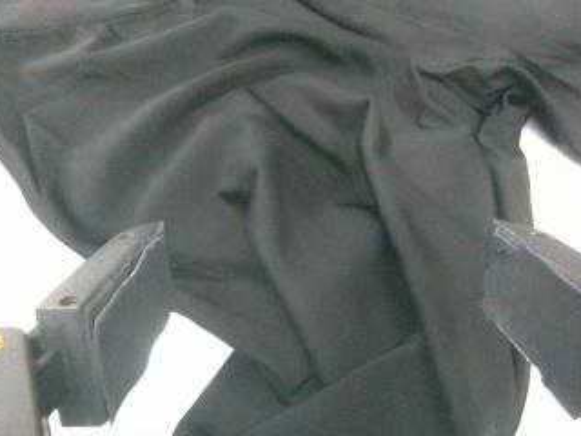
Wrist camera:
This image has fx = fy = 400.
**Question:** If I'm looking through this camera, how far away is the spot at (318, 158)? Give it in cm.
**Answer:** 17.8 centimetres.

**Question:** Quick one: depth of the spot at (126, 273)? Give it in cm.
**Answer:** 7.8 centimetres.

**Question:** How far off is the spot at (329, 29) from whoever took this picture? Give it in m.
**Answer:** 0.203 metres.

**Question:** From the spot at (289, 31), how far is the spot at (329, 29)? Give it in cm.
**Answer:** 2.1 centimetres.

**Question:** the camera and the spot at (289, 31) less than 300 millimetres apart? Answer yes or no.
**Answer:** Yes.

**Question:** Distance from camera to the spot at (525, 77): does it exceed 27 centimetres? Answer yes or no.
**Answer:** No.

